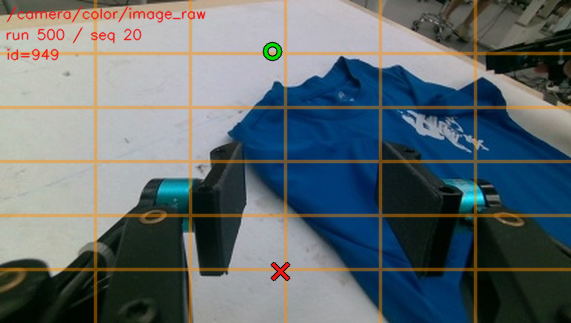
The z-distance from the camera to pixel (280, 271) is 17 cm.
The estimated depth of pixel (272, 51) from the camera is 36 cm.
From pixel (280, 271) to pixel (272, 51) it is 28 cm.
